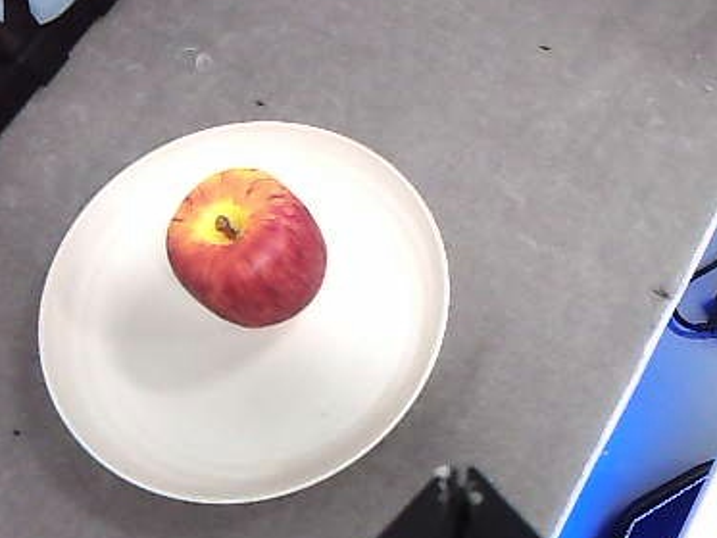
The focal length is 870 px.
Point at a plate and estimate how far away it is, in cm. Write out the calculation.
Pixel: (202, 408)
Edges: (41, 313), (446, 313)
Size in the image = 446 − 41 = 405 px
True size ≈ 20.1 cm
Depth = focal length × true size / size in the image = 870 × 20.1 / 405 = 43.2 cm
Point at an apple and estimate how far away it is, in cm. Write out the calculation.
Pixel: (245, 244)
Edges: (190, 192), (304, 306)
Size in the image = √((304 − 190)² + (306 − 192)²) = 161 px
True size ≈ 7.6 cm
Depth = focal length × true size / size in the image = 870 × 7.6 / 161 = 41.1 cm
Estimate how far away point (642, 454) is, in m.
1.218
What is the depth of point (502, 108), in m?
0.494
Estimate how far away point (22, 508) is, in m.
0.426
